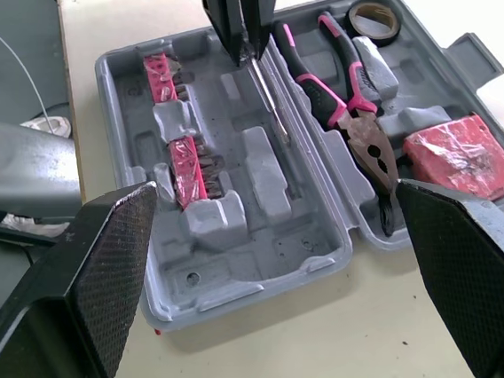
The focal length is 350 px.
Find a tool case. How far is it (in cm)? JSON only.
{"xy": [282, 223], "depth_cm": 20.8}
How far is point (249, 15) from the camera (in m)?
0.213
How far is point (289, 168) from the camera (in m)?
0.223
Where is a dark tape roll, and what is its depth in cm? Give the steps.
Pixel: (379, 14)
Opposite edges: (347, 13), (398, 31)
Size in the image = √((398 - 347)² + (31 - 13)²) = 54 px
Real size ≈ 4.2 cm
Depth = focal length × real size / size in the image = 350 × 4.2 / 54 = 27.2 cm
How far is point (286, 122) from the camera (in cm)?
23.0
